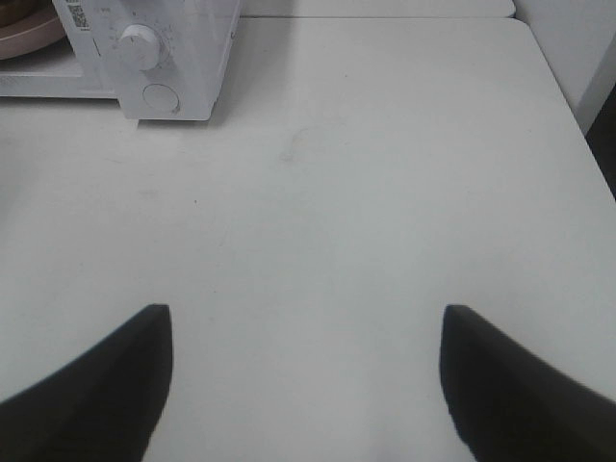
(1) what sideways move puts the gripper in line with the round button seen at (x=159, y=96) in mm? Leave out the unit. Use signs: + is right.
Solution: -143
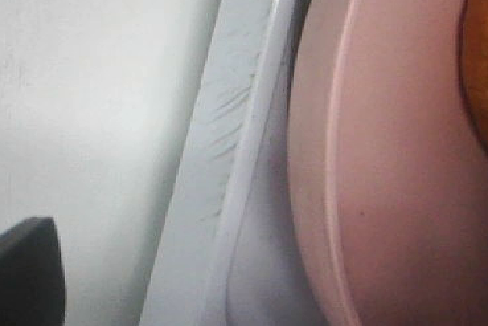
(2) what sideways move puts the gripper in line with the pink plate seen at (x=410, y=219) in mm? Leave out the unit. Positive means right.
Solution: 43
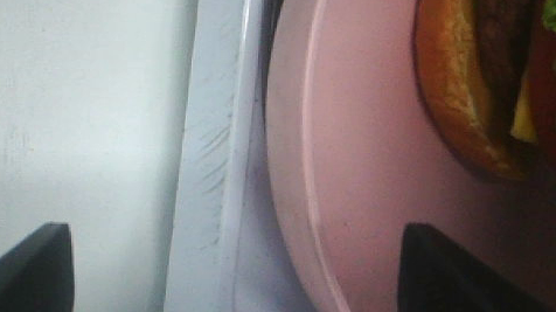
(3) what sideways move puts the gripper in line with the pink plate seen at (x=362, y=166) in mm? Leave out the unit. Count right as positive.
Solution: 47
